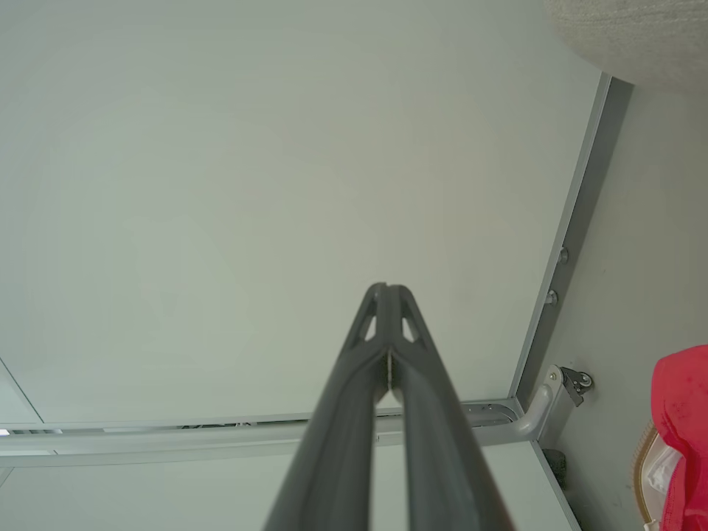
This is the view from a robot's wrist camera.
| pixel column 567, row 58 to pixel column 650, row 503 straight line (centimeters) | 62 |
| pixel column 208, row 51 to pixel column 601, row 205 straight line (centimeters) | 72 |
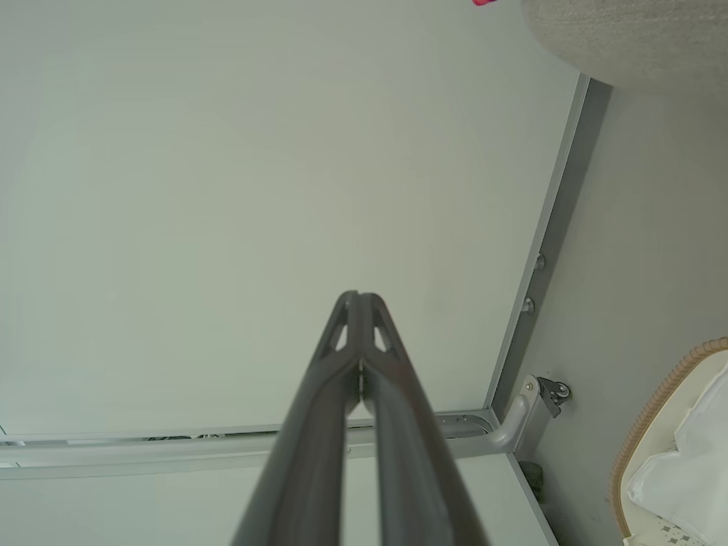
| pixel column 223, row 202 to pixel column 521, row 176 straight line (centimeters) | 51 |
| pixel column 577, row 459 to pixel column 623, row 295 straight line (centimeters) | 34 |
